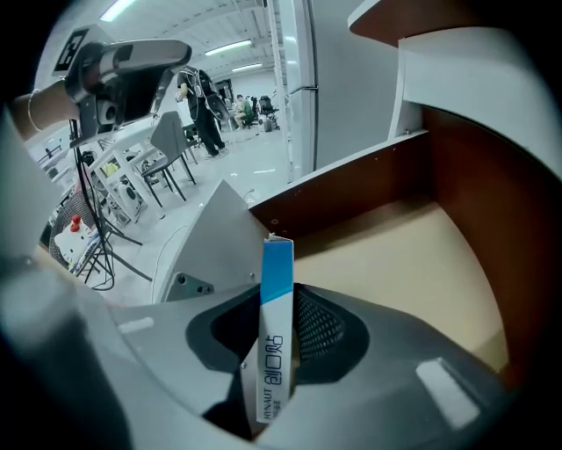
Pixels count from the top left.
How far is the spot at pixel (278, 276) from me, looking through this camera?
Roughly 0.091 metres
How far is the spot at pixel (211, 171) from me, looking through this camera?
Roughly 1.563 metres
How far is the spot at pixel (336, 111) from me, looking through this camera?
Roughly 0.374 metres
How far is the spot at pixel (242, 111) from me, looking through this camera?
Roughly 3.330 metres
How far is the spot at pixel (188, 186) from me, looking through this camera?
Roughly 1.349 metres
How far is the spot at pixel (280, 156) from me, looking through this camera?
Roughly 1.636 metres
